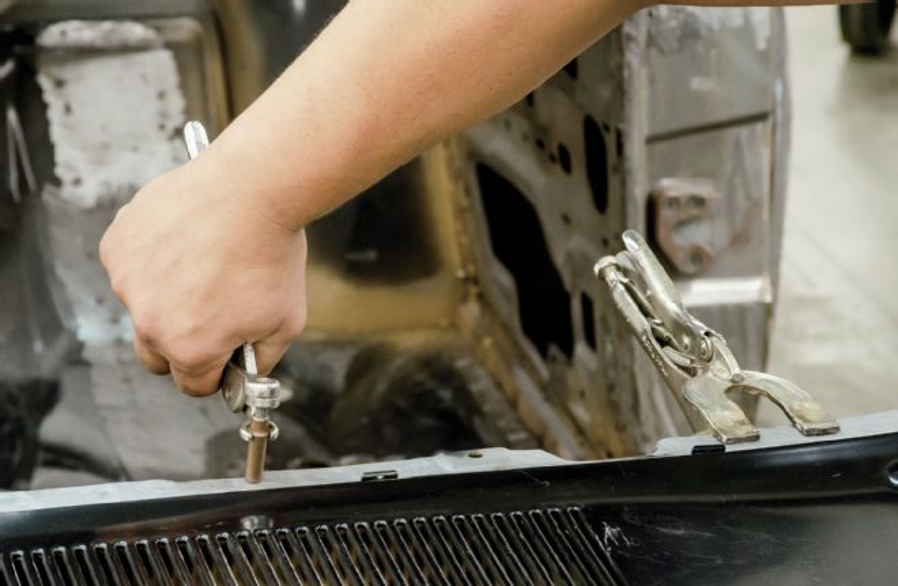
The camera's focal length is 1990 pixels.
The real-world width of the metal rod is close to 1.0 centimeters.
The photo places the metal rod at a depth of 111.6 centimeters.
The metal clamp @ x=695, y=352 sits 120.4 centimeters from the camera.
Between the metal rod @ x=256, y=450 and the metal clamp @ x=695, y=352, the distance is 27.6 centimeters.
